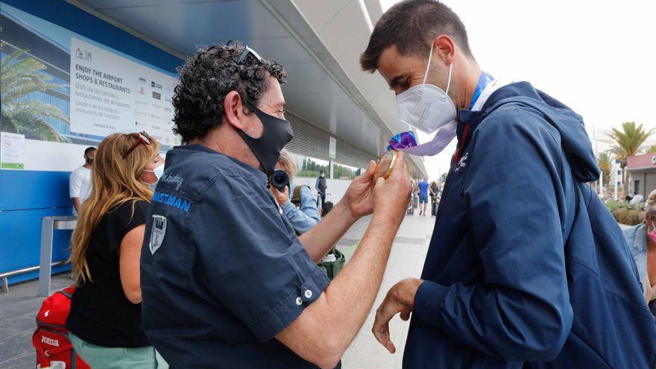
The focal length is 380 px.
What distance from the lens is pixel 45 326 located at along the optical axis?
2.04 meters

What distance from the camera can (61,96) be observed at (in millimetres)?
5113

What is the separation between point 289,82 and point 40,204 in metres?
5.95

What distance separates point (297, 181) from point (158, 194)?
13.1m

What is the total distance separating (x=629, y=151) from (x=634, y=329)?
42973 mm

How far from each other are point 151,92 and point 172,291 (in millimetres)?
6325

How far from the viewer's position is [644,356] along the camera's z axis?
3.36ft

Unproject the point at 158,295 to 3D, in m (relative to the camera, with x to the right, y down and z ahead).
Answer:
(-0.50, 0.33, 1.12)

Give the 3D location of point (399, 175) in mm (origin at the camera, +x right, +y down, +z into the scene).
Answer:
(260, -32, 1365)

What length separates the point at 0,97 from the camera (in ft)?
14.8

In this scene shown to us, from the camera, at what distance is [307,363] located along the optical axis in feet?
3.96

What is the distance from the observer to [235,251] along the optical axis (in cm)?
97

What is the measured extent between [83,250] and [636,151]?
45.0 m

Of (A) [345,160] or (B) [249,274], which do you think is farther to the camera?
(A) [345,160]

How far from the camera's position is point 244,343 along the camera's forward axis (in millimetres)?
1094

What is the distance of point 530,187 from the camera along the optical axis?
2.96ft

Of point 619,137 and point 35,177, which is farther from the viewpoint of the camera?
point 619,137

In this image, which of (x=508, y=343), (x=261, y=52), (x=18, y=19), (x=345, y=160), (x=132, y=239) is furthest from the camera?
(x=345, y=160)

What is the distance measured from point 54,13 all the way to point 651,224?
6.73 metres

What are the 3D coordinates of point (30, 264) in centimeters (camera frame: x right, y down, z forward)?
(-406, 109, 515)

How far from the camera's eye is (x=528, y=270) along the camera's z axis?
877mm

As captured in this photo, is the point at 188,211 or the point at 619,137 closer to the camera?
the point at 188,211

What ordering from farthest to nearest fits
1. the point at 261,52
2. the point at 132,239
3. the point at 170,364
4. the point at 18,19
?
the point at 261,52
the point at 18,19
the point at 132,239
the point at 170,364
